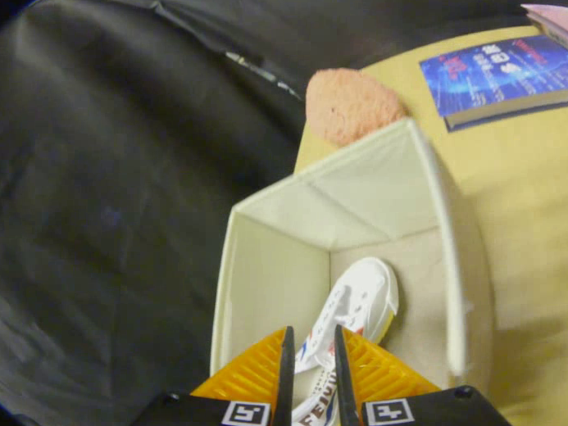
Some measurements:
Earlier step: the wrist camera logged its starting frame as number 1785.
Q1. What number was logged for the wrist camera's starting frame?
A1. The starting frame was logged as number 1785.

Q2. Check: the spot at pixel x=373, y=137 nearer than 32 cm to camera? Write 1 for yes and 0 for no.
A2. 1

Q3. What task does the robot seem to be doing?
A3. It seems to be putting a white shoe into a storage box or taking it out.

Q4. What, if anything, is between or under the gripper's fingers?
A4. A white shoe, possibly being touched

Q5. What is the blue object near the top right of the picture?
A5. A blue book with printed lettering

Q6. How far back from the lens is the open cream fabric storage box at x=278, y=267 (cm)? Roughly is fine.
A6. 27 cm

